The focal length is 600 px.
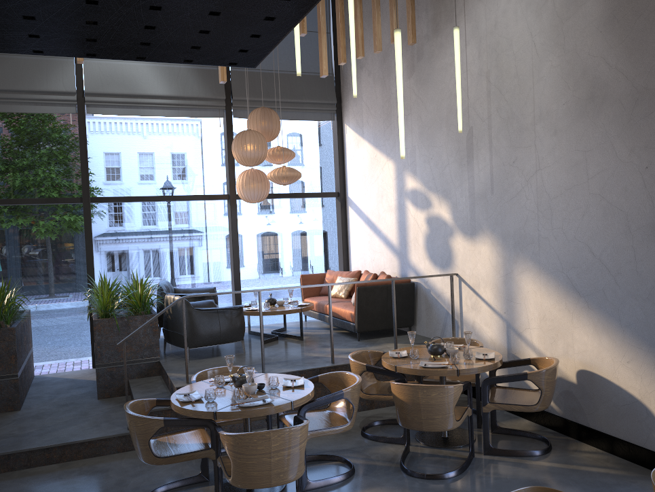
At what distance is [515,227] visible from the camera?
5.97m

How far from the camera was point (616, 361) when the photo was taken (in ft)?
16.0

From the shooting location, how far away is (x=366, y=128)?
9016mm

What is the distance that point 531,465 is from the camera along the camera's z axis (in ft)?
15.8

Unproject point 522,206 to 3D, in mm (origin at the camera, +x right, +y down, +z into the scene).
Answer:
(1903, -388, 5863)

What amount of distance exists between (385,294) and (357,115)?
3112 mm

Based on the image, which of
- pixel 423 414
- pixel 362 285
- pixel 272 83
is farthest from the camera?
pixel 272 83

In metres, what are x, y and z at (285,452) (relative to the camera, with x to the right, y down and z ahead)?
(-0.26, 1.27, 3.72)

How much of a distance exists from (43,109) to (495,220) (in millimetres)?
6160

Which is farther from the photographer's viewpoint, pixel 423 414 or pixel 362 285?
pixel 362 285

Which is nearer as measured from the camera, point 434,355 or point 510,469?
point 510,469

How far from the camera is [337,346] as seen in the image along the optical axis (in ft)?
24.0

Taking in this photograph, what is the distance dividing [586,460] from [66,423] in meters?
4.79

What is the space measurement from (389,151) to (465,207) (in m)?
1.96

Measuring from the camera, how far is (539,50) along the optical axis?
554 cm

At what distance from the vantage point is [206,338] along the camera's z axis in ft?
22.5

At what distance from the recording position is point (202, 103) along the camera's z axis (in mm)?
8968

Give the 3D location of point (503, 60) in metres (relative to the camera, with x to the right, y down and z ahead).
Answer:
(1.76, -1.86, 6.01)

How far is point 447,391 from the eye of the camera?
14.9 ft

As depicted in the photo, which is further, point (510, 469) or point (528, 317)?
point (528, 317)

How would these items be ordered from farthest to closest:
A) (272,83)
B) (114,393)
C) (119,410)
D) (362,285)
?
(272,83), (362,285), (114,393), (119,410)

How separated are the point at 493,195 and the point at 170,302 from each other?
3.86m

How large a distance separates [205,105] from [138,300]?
3352 mm
